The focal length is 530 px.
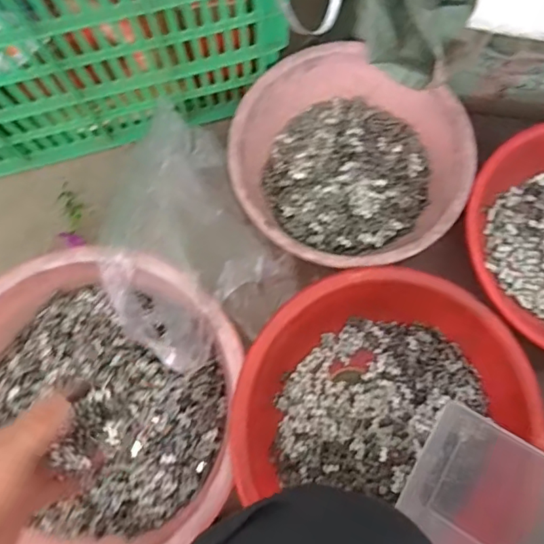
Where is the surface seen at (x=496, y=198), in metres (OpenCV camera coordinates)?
(0.309, -0.101, 0.717)

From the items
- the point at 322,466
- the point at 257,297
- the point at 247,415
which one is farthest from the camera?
the point at 257,297

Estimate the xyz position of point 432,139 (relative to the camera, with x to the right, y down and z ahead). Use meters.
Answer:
(0.223, -0.185, 0.725)

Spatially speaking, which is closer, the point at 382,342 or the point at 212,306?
the point at 212,306

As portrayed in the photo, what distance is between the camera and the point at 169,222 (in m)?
0.605

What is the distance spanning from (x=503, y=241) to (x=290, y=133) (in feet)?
1.083

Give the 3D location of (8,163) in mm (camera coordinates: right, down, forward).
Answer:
(-376, -155, 766)

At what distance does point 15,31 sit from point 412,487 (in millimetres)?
568

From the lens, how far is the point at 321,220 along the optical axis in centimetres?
70.5

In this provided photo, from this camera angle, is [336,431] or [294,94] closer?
[336,431]

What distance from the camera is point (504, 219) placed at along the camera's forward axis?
721 millimetres

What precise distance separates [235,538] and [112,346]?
35.8 centimetres

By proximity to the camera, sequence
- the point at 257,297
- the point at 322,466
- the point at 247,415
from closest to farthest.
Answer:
the point at 247,415, the point at 322,466, the point at 257,297

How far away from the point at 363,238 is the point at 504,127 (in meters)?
0.294

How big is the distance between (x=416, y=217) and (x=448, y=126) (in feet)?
0.423

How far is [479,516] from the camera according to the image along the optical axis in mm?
625

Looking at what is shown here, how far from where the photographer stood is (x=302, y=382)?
67.0cm

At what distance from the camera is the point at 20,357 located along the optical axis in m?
0.646

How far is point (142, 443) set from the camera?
0.631 meters

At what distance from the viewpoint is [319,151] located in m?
0.741

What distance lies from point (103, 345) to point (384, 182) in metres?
0.418

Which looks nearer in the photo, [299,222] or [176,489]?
[176,489]

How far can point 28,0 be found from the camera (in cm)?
48.6
